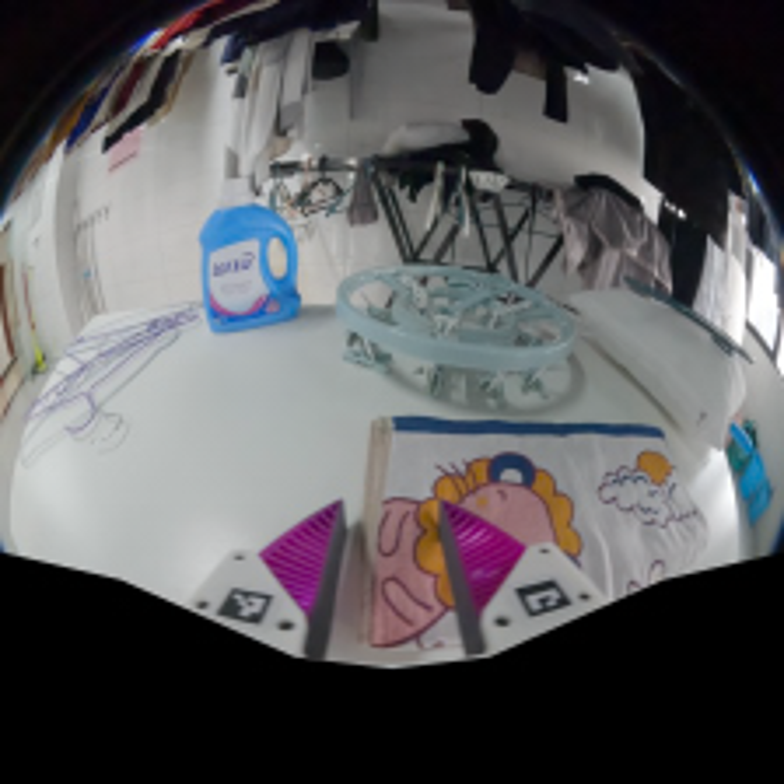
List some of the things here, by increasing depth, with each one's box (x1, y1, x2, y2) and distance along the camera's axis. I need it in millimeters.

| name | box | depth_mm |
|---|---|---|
| cartoon print cloth bag | [364, 416, 707, 651] | 202 |
| blue detergent bottle | [200, 178, 301, 332] | 389 |
| gray hanging garment | [556, 189, 672, 294] | 708 |
| black metal drying rack | [270, 158, 564, 287] | 771 |
| gray hanging garment | [346, 161, 378, 224] | 1026 |

